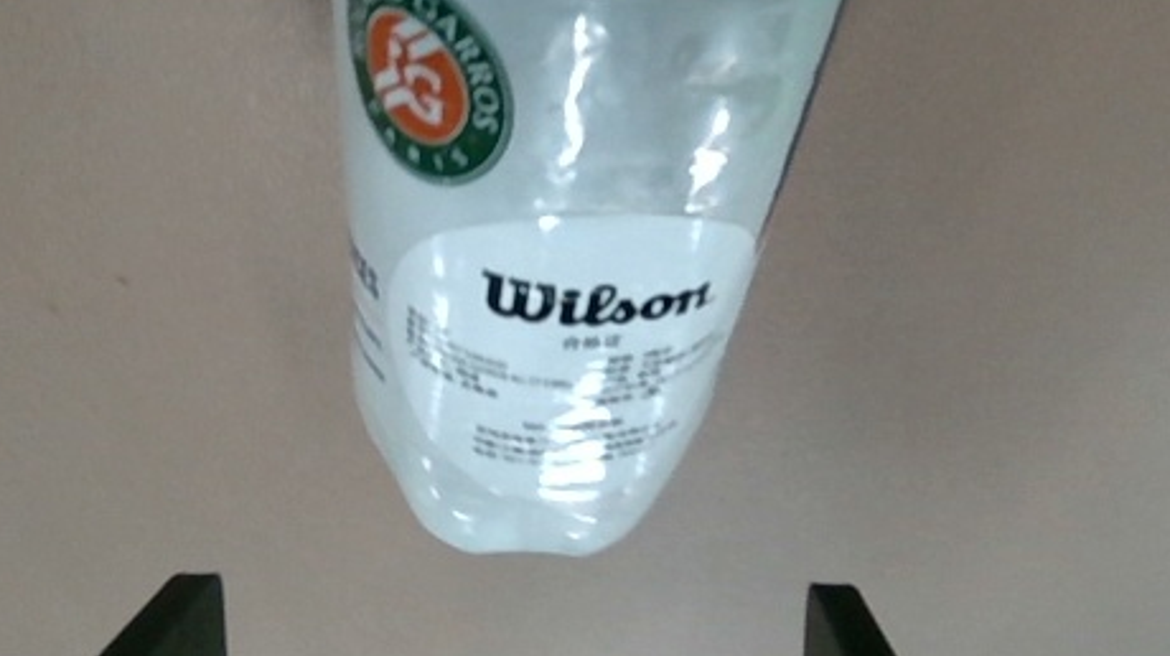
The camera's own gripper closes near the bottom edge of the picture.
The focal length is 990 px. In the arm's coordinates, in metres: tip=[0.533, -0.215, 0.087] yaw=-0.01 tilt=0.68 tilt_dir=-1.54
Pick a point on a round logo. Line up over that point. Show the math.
Round logo: pixel (431, 80)
Going straight down, the gripper lands at: (516, 510)
Error right in the picture ~ -0.005 m
Error up in the picture ~ 0.092 m
Picture right, in the arm's axes = (cos(yaw), sin(yaw)) = (cos(-0.01), sin(-0.01)) = (1.000, -0.010)
Picture up, in the arm's axes = (-sin(yaw), cos(yaw)) = (0.010, 1.000)
Move = error right * picture right + error up * picture up = -0.005 * (1.000, -0.010) + 0.092 * (0.010, 1.000) = (-0.004, 0.092) m
Goal = tip + move = (0.533, -0.215) + (-0.004, 0.092) = (0.529, -0.123) m
Length of the move = sqrt((-0.004)**2 + 0.092**2) = 0.092 m
Lined up to begin with (within 0.02 m)? 0.092 >= 0.02, so no
